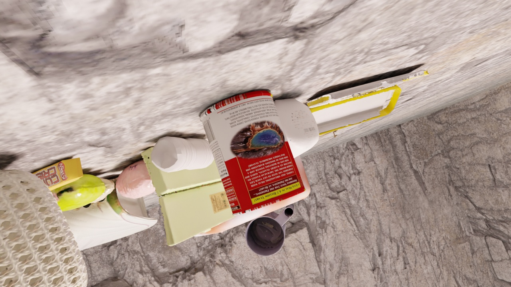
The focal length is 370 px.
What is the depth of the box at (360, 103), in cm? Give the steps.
Opposite edges: (311, 111), (429, 73)
True size ~ 19.9 cm
Size in the image = sqrt((429 - 311)**2 + (111 - 73)**2) = 124 px
Distance = focal length * true size / size in the image = 370 * 19.9 / 124 = 59.4 cm
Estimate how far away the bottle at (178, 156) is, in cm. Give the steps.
Opposite edges: (150, 157), (211, 150)
True size ~ 8.4 cm
Size in the image = sqrt((211 - 150)**2 + (157 - 150)**2) = 61 px
Distance = focal length * true size / size in the image = 370 * 8.4 / 61 = 51.0 cm
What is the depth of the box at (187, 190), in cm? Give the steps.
Opposite edges: (151, 147), (179, 243)
True size ~ 15.3 cm
Size in the image = sqrt((179 - 151)**2 + (243 - 147)**2) = 100 px
Distance = focal length * true size / size in the image = 370 * 15.3 / 100 = 56.6 cm
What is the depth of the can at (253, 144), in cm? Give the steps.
Opposite edges: (231, 96), (270, 204)
True size ~ 12.9 cm
Size in the image = sqrt((270 - 231)**2 + (204 - 96)**2) = 115 px
Distance = focal length * true size / size in the image = 370 * 12.9 / 115 = 41.5 cm
